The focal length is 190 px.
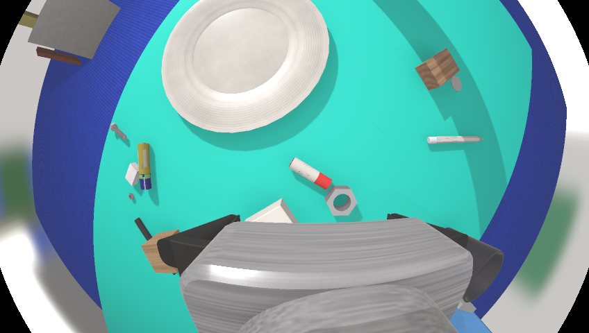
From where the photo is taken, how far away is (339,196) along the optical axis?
23.0cm

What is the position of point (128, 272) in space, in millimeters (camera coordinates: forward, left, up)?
(264, 359, -231)

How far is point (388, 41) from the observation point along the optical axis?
0.199 meters

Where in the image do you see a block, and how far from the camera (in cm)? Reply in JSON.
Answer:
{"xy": [437, 69], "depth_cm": 17.6}

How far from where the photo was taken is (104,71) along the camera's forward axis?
102.4 centimetres

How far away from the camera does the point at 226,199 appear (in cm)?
23.3

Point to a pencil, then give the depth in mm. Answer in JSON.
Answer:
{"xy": [453, 139], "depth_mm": 208}

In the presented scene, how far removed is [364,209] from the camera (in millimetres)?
233

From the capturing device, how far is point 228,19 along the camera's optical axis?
194 mm

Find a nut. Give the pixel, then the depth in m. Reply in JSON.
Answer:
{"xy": [346, 206], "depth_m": 0.222}

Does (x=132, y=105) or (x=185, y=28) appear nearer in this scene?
(x=185, y=28)

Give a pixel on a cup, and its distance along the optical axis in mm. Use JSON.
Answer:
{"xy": [479, 259], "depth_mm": 136}

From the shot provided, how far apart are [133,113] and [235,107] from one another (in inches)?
7.12

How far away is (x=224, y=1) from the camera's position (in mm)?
183

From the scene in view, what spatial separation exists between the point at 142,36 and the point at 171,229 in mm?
1757

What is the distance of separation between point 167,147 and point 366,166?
262 millimetres

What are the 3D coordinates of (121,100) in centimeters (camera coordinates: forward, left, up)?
(21.3, 28.0, 10.7)

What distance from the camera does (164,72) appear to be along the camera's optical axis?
0.640 feet

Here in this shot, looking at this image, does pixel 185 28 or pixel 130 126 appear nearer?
pixel 185 28

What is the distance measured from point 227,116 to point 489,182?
1.447 ft

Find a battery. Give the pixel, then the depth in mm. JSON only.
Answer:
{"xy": [310, 173], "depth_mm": 212}

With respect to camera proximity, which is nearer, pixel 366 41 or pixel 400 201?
pixel 366 41

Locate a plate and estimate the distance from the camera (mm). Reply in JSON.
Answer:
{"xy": [244, 61], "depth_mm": 203}
